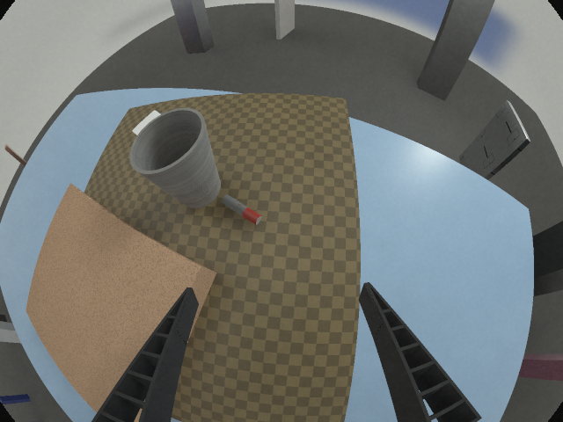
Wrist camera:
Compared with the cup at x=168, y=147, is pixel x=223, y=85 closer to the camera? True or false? False.
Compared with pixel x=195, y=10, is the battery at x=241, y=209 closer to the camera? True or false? True.
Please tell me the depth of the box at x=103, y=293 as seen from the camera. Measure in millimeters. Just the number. 139
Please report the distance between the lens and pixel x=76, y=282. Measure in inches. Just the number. 5.5
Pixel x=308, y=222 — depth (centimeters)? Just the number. 20.6
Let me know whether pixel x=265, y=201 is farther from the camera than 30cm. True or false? False.
